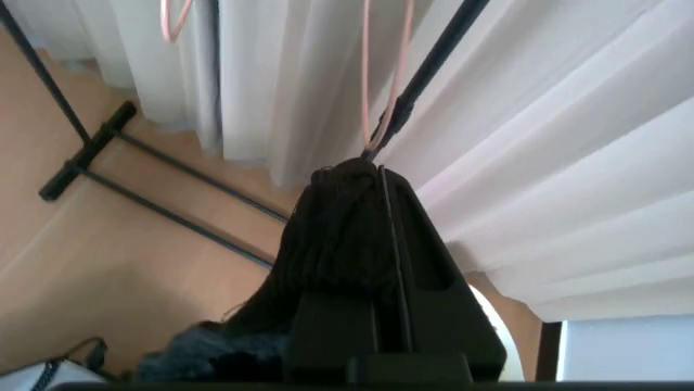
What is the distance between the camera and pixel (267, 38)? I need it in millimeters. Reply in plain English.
Looks like 759 millimetres.
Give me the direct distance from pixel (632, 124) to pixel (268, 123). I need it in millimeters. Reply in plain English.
Approximately 858 millimetres.
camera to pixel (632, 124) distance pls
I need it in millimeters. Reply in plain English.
Roughly 554 millimetres.
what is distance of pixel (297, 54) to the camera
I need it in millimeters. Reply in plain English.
Maybe 710 millimetres.
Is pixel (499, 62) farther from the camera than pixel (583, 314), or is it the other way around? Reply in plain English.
Pixel (583, 314) is farther.
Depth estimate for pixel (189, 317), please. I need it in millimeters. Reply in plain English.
1047 millimetres from the camera.
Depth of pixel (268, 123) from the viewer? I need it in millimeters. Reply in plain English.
1056 millimetres or so.
